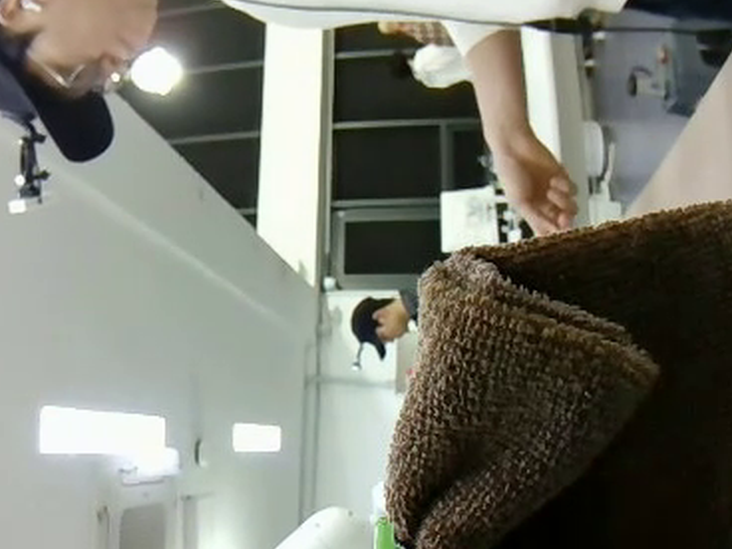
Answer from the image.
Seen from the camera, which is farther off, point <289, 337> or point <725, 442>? point <289, 337>
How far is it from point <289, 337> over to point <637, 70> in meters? 3.91
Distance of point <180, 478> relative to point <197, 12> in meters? 5.43
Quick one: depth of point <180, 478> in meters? 3.58
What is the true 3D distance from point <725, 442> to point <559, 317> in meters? 0.05
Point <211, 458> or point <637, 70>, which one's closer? point <637, 70>
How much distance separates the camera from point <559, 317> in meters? 0.12
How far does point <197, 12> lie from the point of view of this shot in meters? 7.30
